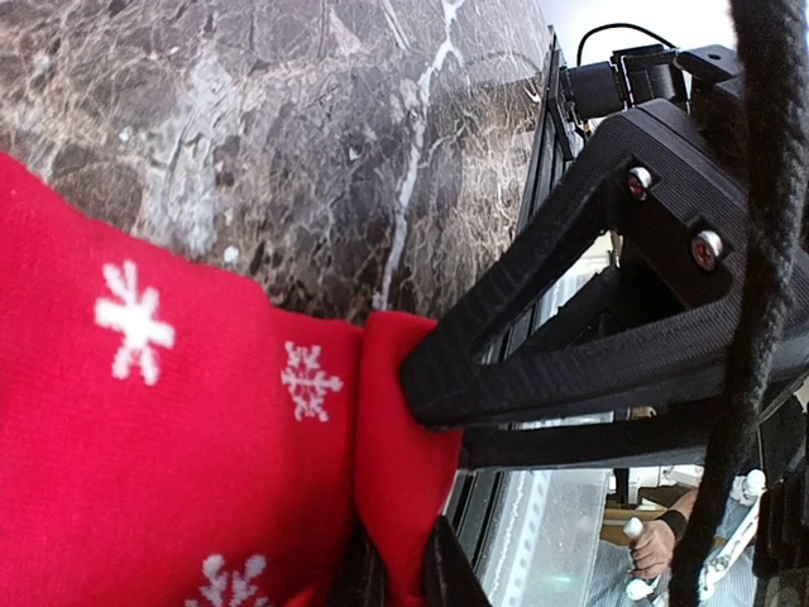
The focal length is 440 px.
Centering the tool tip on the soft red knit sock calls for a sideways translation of 33 millimeters left.
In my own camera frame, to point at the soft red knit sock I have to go up.
